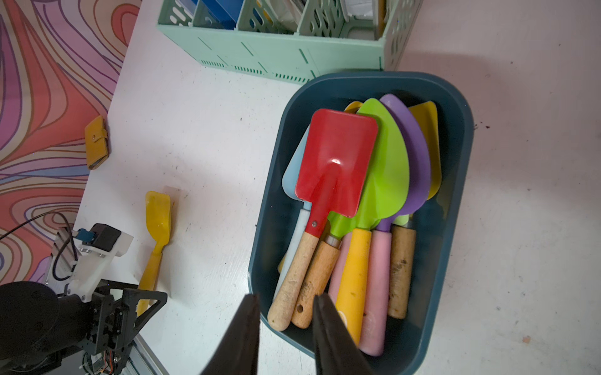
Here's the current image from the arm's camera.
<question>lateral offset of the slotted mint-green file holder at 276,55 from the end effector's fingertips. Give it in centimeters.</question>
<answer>left 1.9 cm</answer>
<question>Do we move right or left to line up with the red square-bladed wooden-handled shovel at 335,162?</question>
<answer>right</answer>
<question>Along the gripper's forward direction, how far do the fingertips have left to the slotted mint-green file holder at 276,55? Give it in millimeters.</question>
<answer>221 mm</answer>
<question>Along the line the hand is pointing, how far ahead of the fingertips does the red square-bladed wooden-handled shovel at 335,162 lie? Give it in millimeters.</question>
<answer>135 mm</answer>
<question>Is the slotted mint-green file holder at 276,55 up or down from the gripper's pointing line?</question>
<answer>up</answer>
